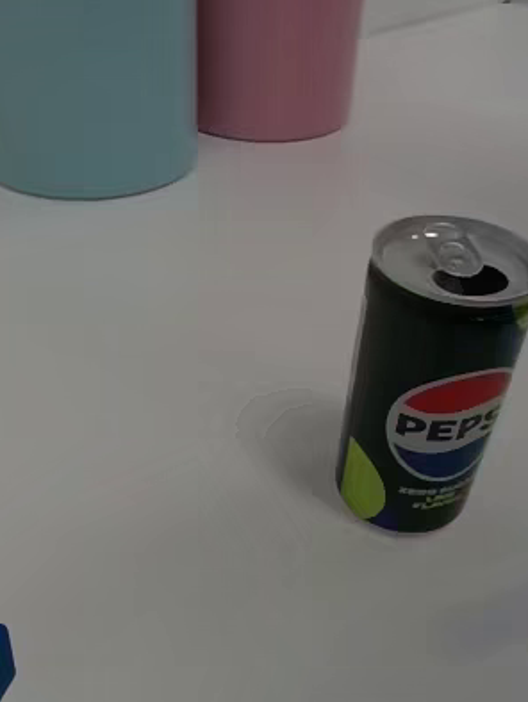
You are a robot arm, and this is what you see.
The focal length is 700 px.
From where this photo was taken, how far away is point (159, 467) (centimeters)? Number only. 27.7
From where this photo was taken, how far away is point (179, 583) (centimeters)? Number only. 23.3
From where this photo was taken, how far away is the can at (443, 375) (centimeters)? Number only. 20.9
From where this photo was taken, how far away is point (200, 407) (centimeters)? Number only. 30.8
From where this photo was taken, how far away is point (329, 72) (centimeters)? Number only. 54.3
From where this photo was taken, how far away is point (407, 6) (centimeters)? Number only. 83.7
